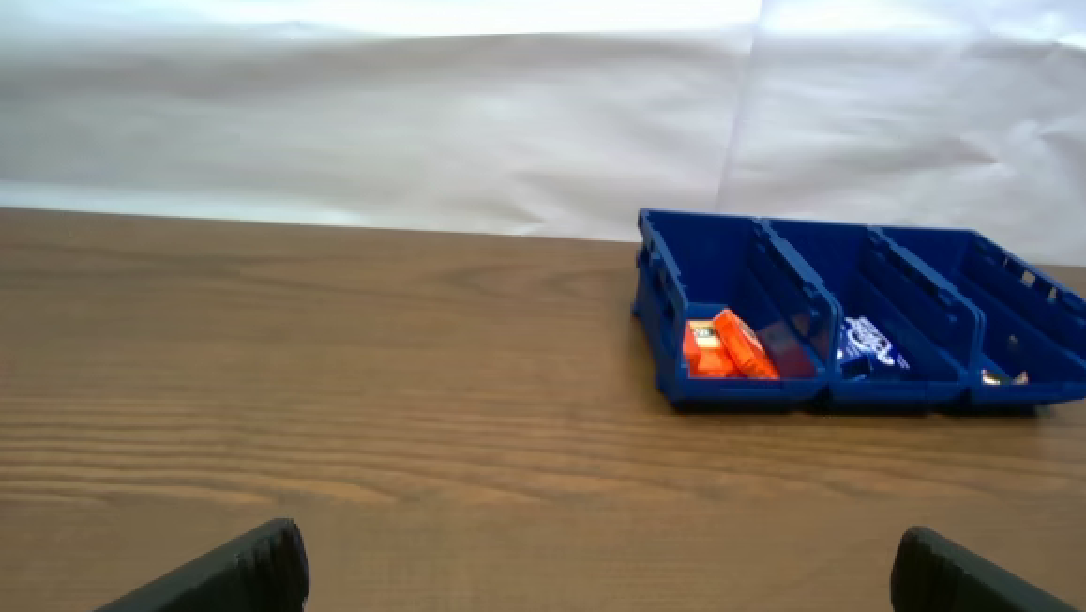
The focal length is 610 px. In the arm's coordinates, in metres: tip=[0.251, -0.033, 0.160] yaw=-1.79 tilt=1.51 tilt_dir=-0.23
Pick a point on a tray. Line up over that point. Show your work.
Tray: at (751, 252)
Going straight down, the gripper lands: below the image
Gap right in the image ≈ 0.118 m
Gap up in the image ≈ 0.392 m
Image right, in the arm's axes = (cos(yaw), sin(yaw)) = (cos(-1.79), sin(-1.79)) = (-0.217, -0.976)
Image up, in the arm's axes = (-sin(yaw), cos(yaw)) = (0.976, -0.217)
Move = gap right * image right + gap up * image up = 0.118 * (-0.217, -0.976) + 0.392 * (0.976, -0.217) = (0.357, -0.200) m
New position = tip + move = (0.251, -0.033) + (0.357, -0.200) = (0.608, -0.233) m
Length of the move = sqrt(0.357^2 + (-0.200)^2) = 0.409 m
Lined up to begin with (within 0.02 m)? 0.409 >= 0.02, so no
